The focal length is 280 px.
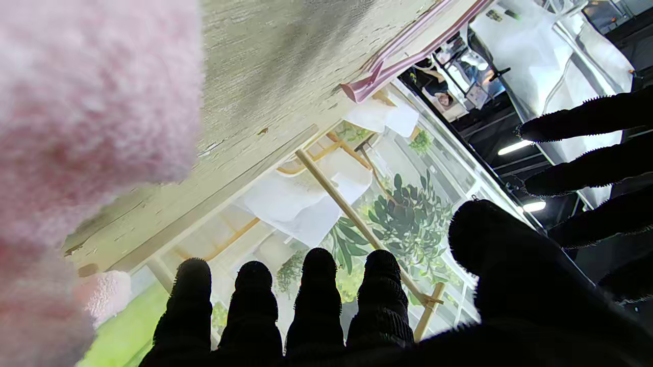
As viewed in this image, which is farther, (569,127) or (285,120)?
(285,120)

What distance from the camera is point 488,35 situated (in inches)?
49.74

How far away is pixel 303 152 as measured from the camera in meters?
0.482

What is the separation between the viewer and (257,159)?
0.366m

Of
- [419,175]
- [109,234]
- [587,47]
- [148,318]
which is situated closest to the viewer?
[109,234]

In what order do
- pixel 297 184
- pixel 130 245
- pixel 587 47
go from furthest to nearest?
pixel 587 47, pixel 297 184, pixel 130 245

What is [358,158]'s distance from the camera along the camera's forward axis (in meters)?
0.789

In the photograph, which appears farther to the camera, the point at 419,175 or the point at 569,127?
the point at 419,175

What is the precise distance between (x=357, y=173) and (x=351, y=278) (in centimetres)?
28.0

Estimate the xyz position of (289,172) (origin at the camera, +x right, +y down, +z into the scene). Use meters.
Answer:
(-0.067, -0.032, 0.711)

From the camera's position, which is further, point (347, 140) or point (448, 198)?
point (448, 198)

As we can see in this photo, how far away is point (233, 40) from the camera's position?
4.21 inches

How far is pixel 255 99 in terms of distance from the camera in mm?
175

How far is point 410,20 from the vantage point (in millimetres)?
298

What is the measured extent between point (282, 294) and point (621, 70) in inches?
112.70

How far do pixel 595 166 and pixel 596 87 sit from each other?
2256 mm

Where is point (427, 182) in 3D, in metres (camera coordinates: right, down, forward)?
(0.343, -0.007, 0.859)

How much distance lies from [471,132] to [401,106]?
4227 mm

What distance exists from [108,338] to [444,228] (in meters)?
0.849

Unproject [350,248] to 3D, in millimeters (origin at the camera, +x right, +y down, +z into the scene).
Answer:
(89, 162, 712)

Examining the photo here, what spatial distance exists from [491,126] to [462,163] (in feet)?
14.724

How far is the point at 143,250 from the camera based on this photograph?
30.2 centimetres

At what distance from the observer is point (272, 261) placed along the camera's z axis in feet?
2.017
